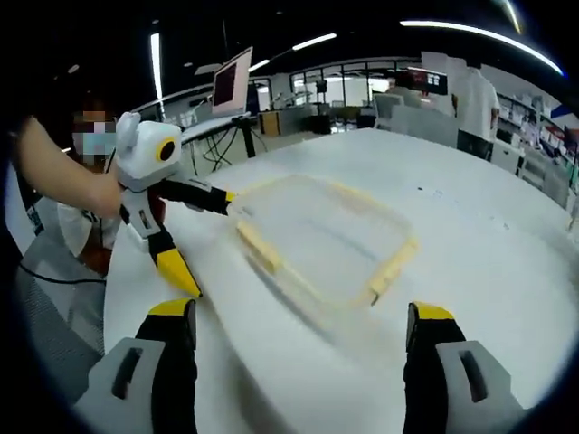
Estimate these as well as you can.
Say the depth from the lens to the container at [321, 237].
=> About 25.1 cm from the camera.
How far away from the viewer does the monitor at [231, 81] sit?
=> About 54.1 cm from the camera.
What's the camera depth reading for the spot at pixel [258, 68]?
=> The spot at pixel [258, 68] sits about 445.5 cm away.
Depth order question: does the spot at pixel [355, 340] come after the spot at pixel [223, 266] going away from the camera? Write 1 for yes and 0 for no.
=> 0
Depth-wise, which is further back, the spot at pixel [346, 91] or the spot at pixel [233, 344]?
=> The spot at pixel [346, 91] is further.
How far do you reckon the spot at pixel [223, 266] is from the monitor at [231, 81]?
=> approx 66.6 cm
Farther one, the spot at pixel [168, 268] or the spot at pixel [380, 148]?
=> the spot at pixel [380, 148]
